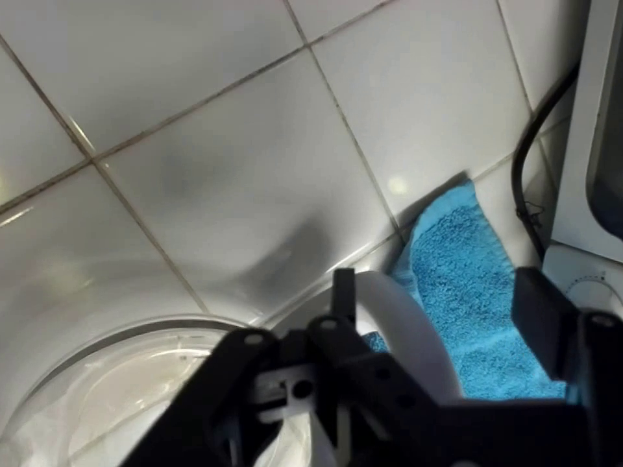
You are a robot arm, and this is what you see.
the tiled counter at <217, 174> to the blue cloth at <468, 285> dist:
0.16 m.
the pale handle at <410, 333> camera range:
0.17 m.
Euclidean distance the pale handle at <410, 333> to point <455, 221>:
0.12 m.
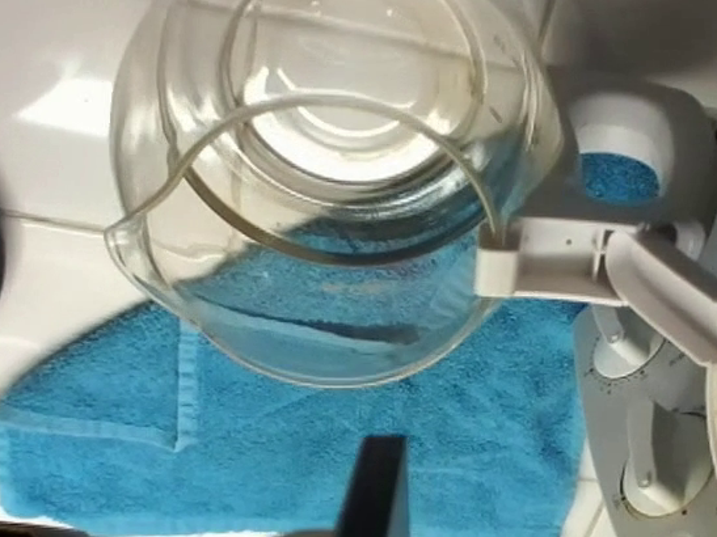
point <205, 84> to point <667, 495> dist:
0.24 m.
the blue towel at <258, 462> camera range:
0.51 m.
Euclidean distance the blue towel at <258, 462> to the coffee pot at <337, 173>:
0.18 m.
